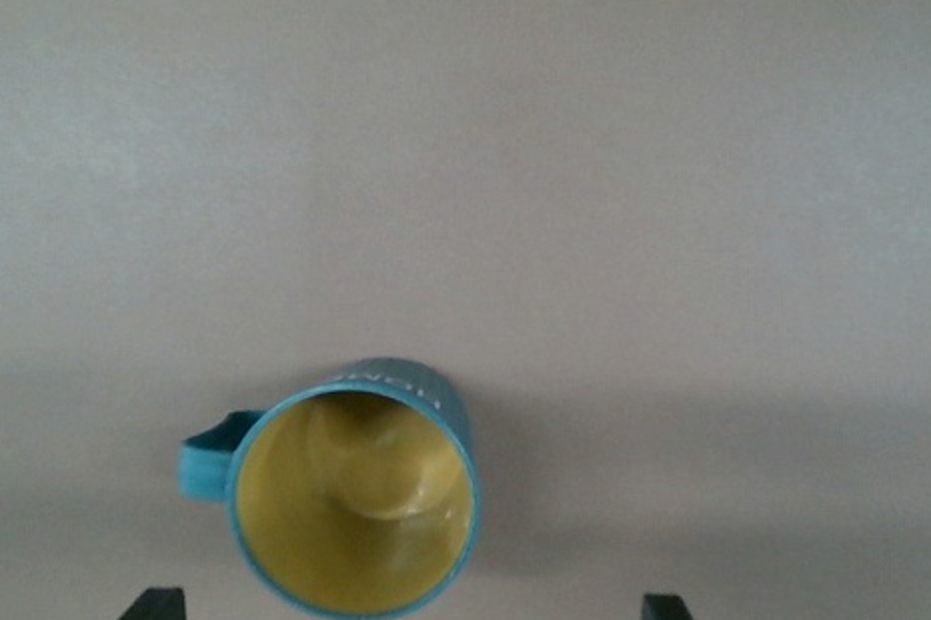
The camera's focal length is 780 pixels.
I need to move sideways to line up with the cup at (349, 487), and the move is 43 mm to the left.
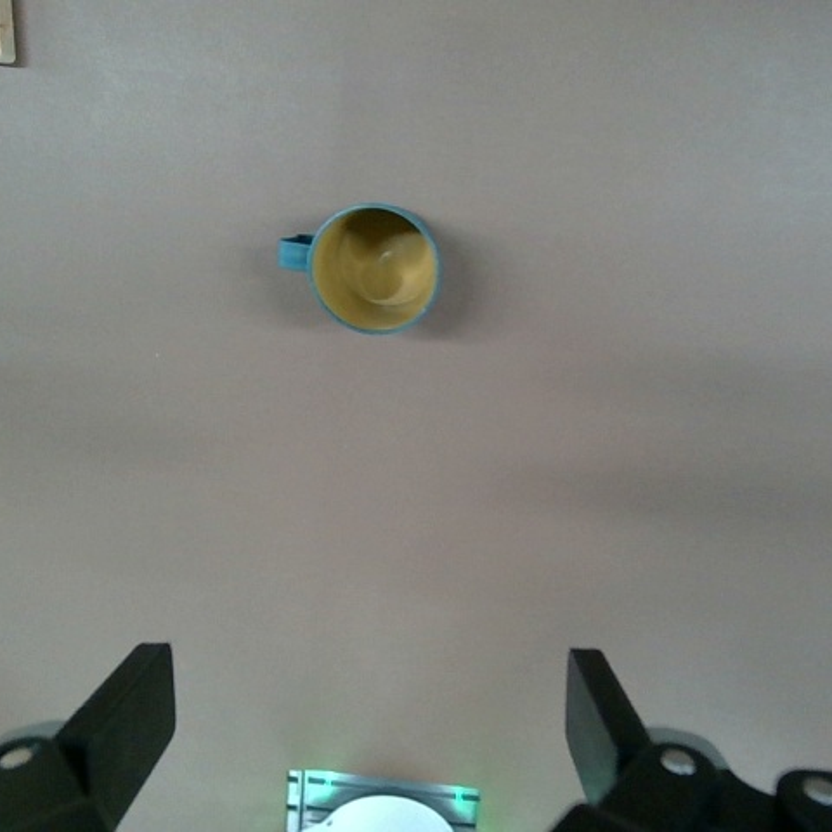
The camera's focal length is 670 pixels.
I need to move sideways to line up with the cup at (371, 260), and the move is 23 mm to the left.
